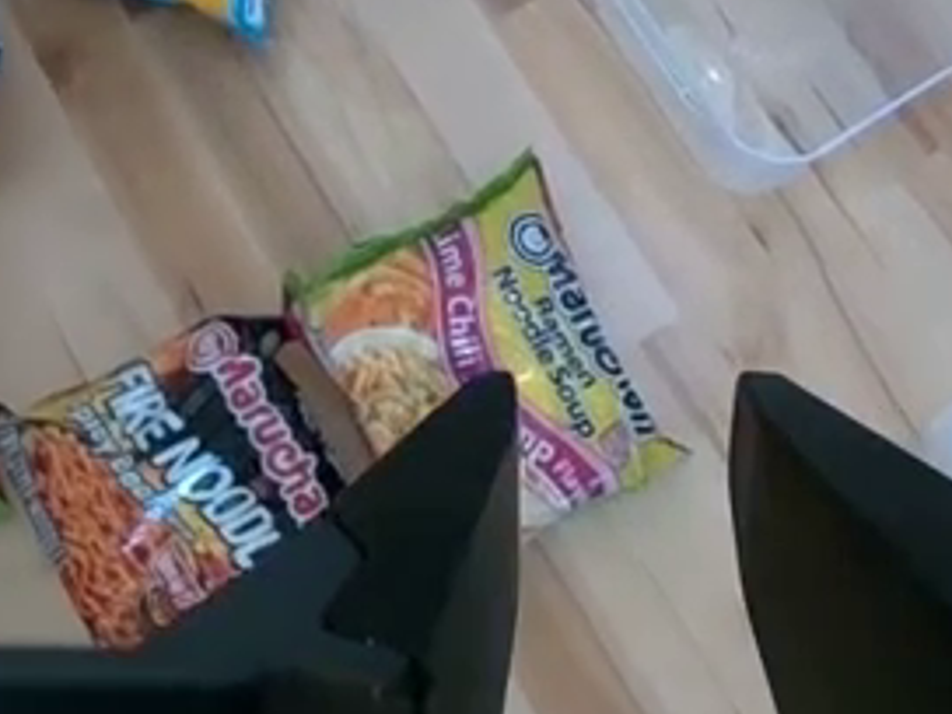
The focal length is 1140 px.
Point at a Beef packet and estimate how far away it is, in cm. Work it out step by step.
Position in the image: (162, 467)
Edges: (41, 535), (314, 425)
Span in the image = √((314 - 41)² + (535 - 425)²) = 294 px
Physical span ≈ 10.4 cm
Depth = focal length · physical span / span in the image = 1140 · 10.4 / 294 = 40.3 cm
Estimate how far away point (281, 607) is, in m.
0.06
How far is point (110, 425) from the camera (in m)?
0.41
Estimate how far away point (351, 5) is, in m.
0.49
